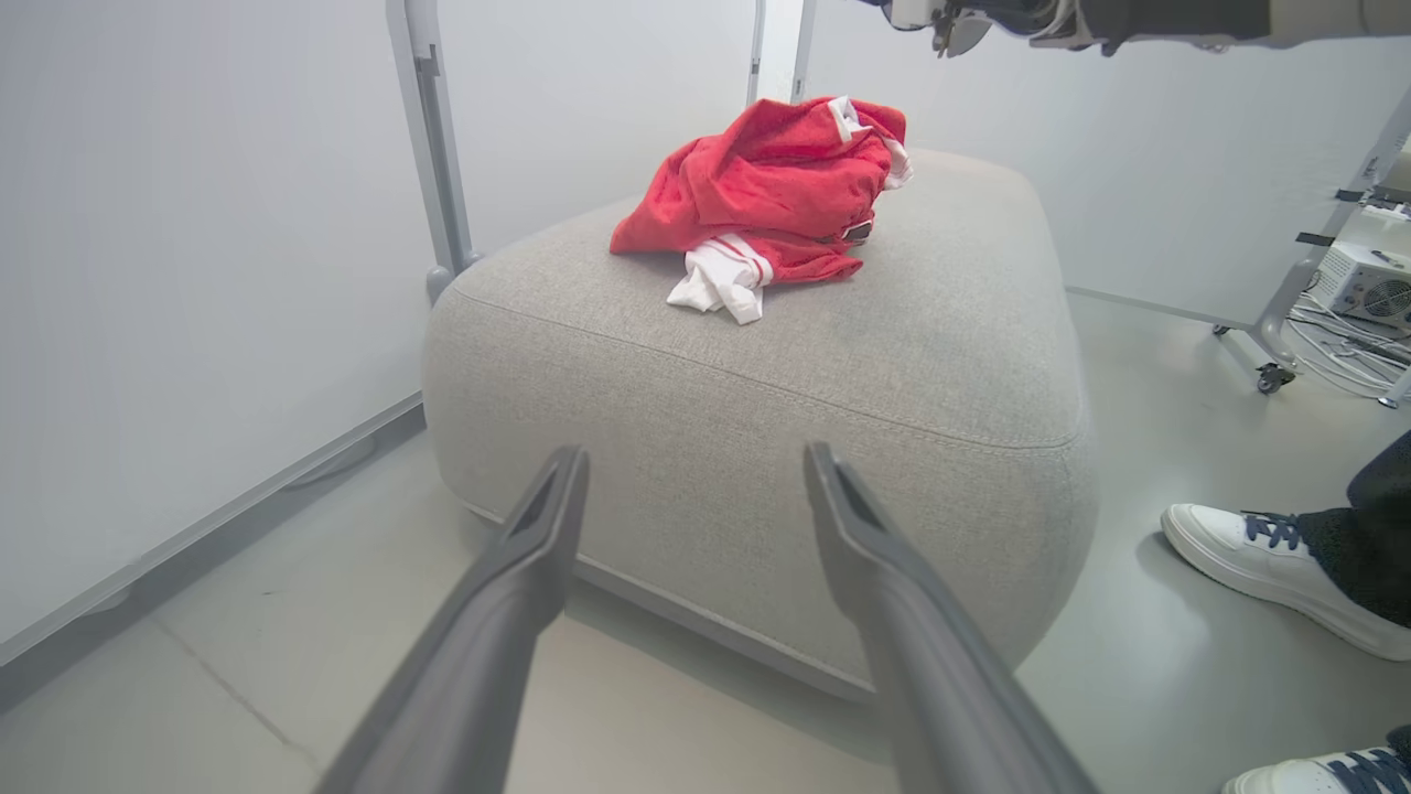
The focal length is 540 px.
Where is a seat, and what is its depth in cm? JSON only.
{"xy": [826, 376], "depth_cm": 32.9}
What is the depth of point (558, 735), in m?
0.438
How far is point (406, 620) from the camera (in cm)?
51.1
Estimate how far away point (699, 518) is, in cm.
37.1
